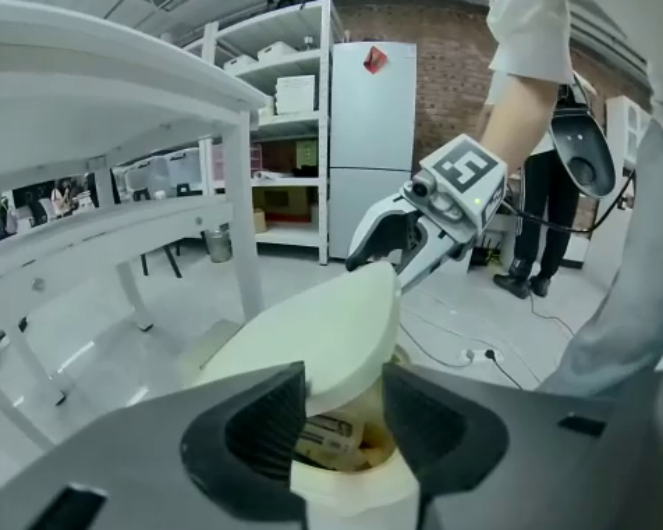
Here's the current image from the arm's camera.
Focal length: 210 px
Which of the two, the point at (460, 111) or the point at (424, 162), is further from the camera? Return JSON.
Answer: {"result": "point at (460, 111)"}
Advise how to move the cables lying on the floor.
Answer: Unplug them first, then coil loosely.
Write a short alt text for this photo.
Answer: A wrist-camera view of dark gripper jaws at an open container with a pale lid-like piece, in a bright room with white furniture and people nearby.
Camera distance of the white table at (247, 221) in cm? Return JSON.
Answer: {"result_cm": 44}
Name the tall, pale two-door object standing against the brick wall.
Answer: It is a refrigerator.
